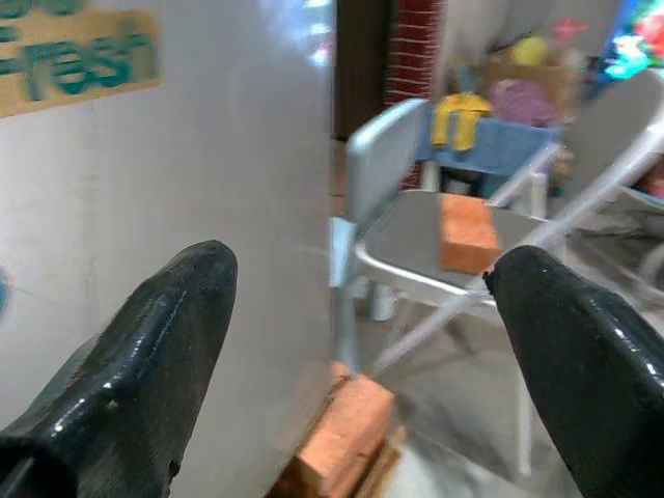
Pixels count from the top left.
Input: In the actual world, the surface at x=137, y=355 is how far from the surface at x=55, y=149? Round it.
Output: About 10 inches apart.
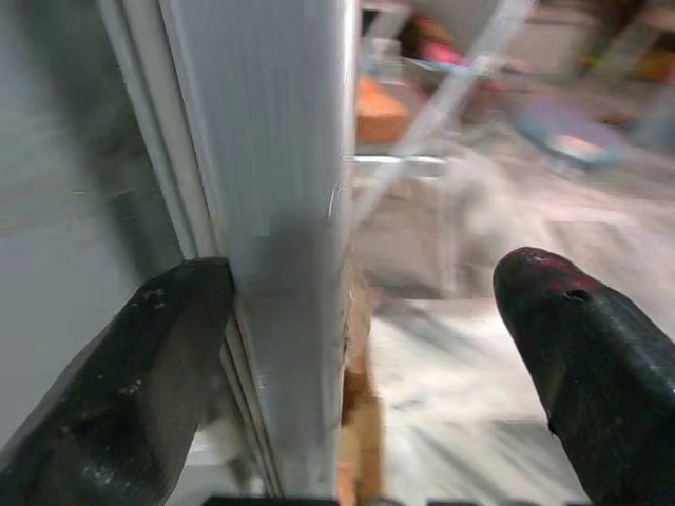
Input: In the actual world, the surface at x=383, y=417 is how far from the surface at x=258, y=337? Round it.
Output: About 33 inches apart.
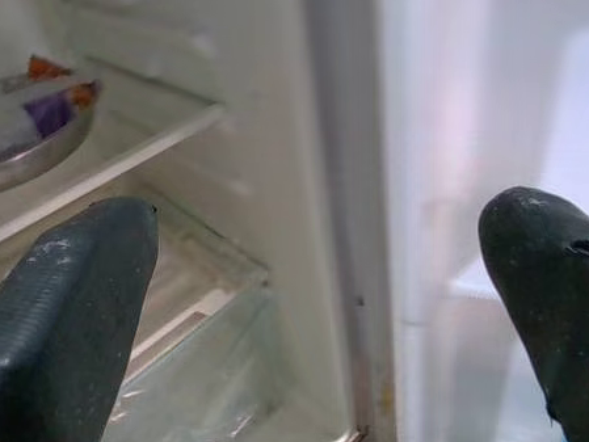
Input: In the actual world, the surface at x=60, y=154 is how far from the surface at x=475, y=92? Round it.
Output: About 11 inches apart.
